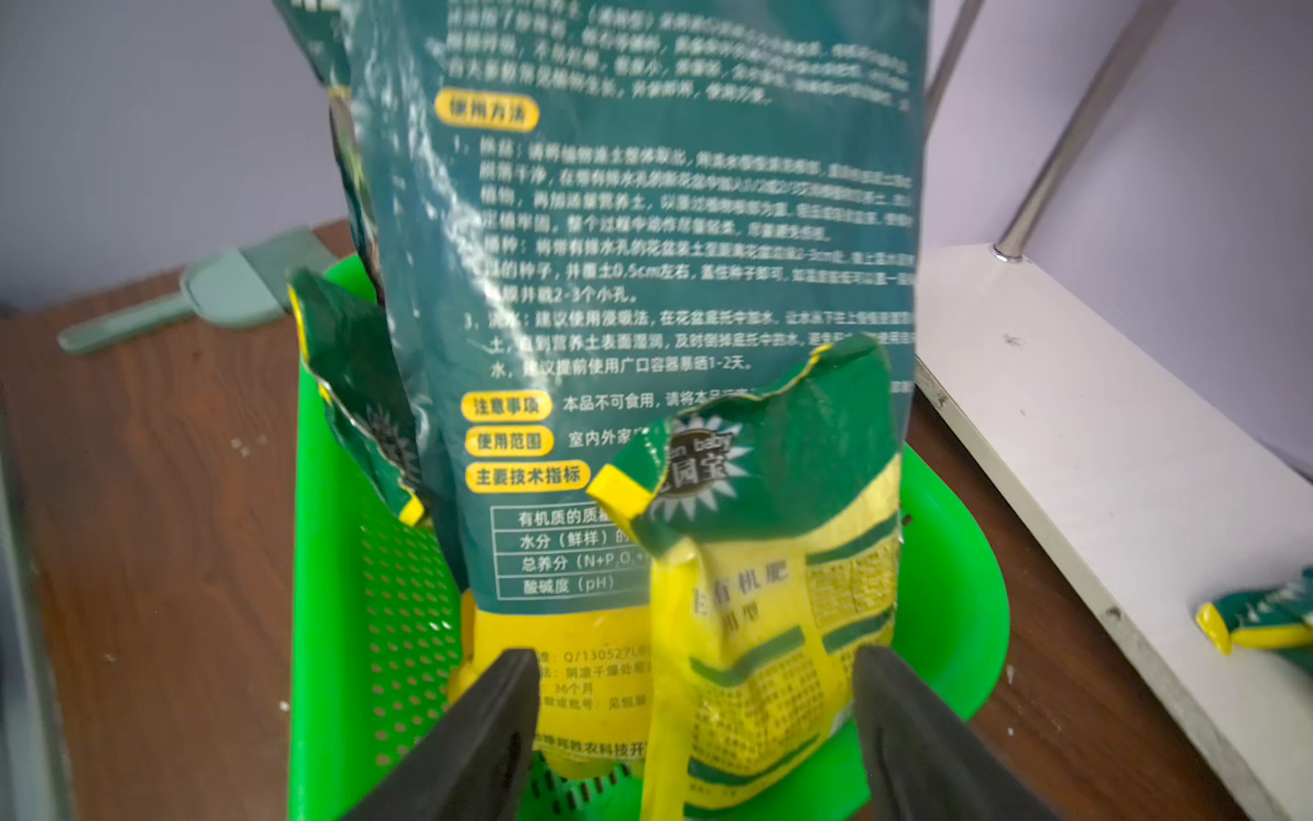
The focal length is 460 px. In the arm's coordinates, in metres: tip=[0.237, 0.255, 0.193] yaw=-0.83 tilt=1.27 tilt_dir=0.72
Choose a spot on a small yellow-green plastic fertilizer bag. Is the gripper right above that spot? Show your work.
Small yellow-green plastic fertilizer bag: pixel (775, 639)
Where the gripper would land: (671, 760)
Error right in the image ≈ 0.032 m
Error up in the image ≈ 0.028 m
Image right, in the arm's axes = (cos(yaw), sin(yaw)) = (cos(-0.83), sin(-0.83)) = (0.675, -0.738)
Image up, in the arm's axes = (-sin(yaw), cos(yaw)) = (0.738, 0.675)
Move = error right * image right + error up * image up = 0.032 * (0.675, -0.738) + 0.028 * (0.738, 0.675) = (0.042, -0.005) m
Target = tip + move = (0.237, 0.255) + (0.042, -0.005) = (0.279, 0.250) m
Distance to move = sqrt(0.042^2 + (-0.005)^2) = 0.042 m
Lined up (within 0.02 m)? 0.042 >= 0.02, so no
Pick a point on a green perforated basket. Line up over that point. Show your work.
Green perforated basket: pixel (340, 639)
Where the gripper would land: (671, 760)
Error right in the image ≈ -0.120 m
Error up in the image ≈ 0.034 m
Image right, in the arm's axes = (cos(yaw), sin(yaw)) = (cos(-0.83), sin(-0.83)) = (0.675, -0.738)
Image up, in the arm's axes = (-sin(yaw), cos(yaw)) = (0.738, 0.675)
Move = error right * image right + error up * image up = -0.120 * (0.675, -0.738) + 0.034 * (0.738, 0.675) = (-0.056, 0.112) m
Target = tip + move = (0.237, 0.255) + (-0.056, 0.112) = (0.181, 0.367) m
Distance to move = sqrt((-0.056)^2 + 0.112^2) = 0.125 m
Lined up before the move (within 0.02 m)? 0.125 >= 0.02, so no
